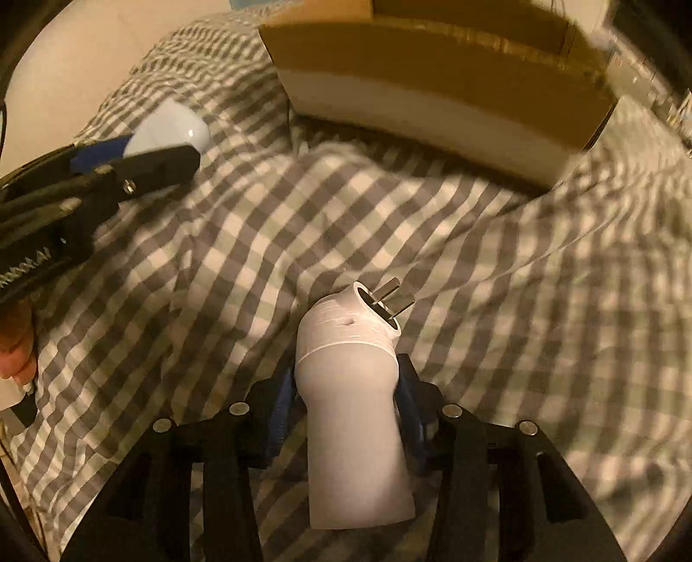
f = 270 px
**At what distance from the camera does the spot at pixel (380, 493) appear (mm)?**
64

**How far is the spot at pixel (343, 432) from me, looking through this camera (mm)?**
80

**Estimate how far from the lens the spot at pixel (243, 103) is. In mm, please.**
175

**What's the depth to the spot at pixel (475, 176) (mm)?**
157

